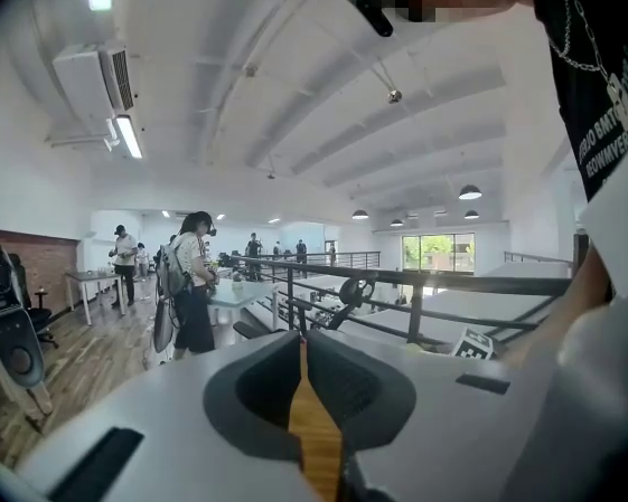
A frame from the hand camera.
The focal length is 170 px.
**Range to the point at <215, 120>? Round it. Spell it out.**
two hundred two centimetres

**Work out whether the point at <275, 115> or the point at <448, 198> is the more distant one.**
the point at <448, 198>

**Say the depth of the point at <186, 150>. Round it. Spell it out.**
two hundred seventy-three centimetres

